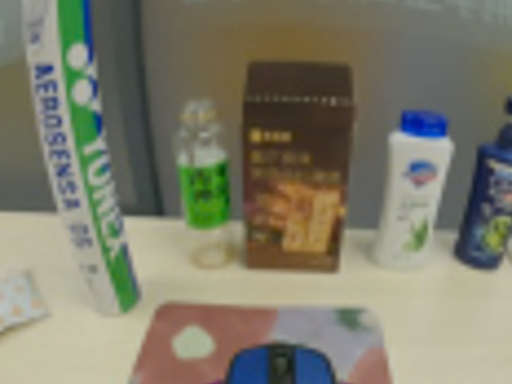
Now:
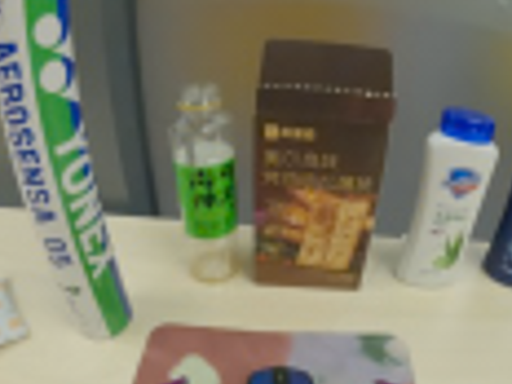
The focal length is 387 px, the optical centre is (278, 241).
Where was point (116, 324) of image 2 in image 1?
[127, 302]
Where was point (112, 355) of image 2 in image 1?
[122, 329]
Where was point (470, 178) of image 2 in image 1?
[427, 169]
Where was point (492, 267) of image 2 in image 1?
[461, 251]
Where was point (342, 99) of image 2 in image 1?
[311, 107]
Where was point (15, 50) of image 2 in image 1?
[52, 70]
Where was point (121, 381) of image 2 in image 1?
[130, 349]
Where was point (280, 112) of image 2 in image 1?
[262, 119]
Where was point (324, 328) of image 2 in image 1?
[306, 303]
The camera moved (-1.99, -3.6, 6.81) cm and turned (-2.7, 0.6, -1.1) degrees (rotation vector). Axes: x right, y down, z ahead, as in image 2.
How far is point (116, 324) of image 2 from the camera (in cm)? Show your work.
Same point in image 1: (127, 302)
Lens distortion: too large to triangulate
Depth by eye ~ 35.8 cm
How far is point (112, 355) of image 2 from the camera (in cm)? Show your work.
Same point in image 1: (122, 329)
Lens distortion: too large to triangulate
Depth by eye ~ 34.3 cm
